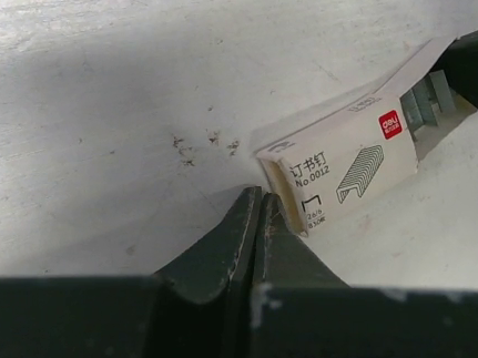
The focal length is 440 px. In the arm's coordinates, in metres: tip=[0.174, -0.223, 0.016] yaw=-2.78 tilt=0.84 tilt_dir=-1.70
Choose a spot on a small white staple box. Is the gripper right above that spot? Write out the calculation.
Small white staple box: pixel (331, 167)
Going straight down, the gripper lands at: (256, 198)
Error right in the picture ≈ 0.018 m
Error up in the picture ≈ 0.014 m
Picture right, in the arm's axes = (cos(yaw), sin(yaw)) = (cos(-2.78), sin(-2.78)) = (-0.935, -0.354)
Picture up, in the arm's axes = (-sin(yaw), cos(yaw)) = (0.354, -0.935)
Move = error right * picture right + error up * picture up = 0.018 * (-0.935, -0.354) + 0.014 * (0.354, -0.935) = (-0.012, -0.019) m
Target = tip + move = (0.174, -0.223) + (-0.012, -0.019) = (0.162, -0.242) m
Distance to move = sqrt((-0.012)^2 + (-0.019)^2) = 0.022 m
Lined up (within 0.02 m)? 0.022 >= 0.02, so no
